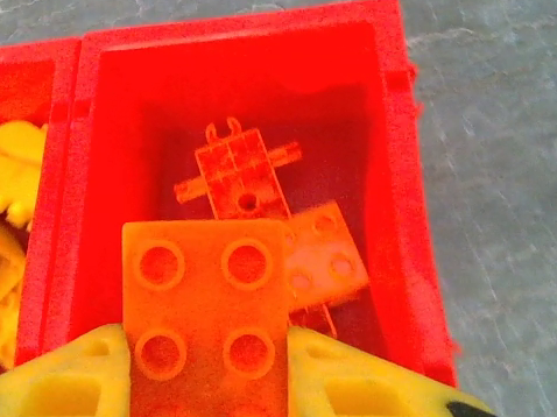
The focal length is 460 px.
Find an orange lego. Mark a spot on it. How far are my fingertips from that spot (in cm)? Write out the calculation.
Where the fingertips would meet: at (216, 352), depth ≈ 9.3 cm
Orange lego: at (205, 287), depth ≈ 8.6 cm
Forward = object depth - fingertip depth = 8.6 - 9.3 = -0.7 cm
Right of the fingertips ≈ -0.2 cm
Down from the fingertips ≈ -1.5 cm
Straight-line distance = √(forward² + right² + down²) = √((-0.7)² + (-0.2)² + (-1.5)²) = 1.7 cm
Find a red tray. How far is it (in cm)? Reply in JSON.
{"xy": [319, 77], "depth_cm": 18.9}
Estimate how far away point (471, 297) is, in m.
0.192
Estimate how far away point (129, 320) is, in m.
0.086
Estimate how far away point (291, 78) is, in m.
0.191
